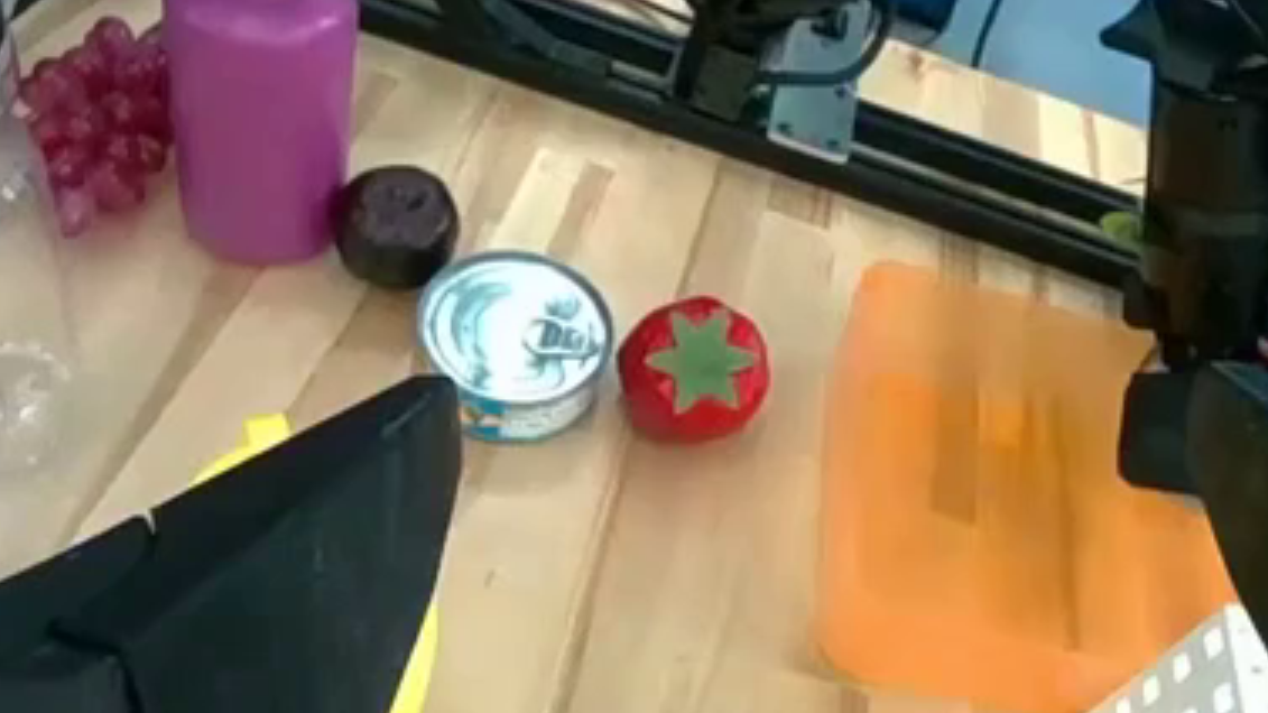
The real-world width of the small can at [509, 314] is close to 8 cm.
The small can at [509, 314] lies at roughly 48 cm from the camera.
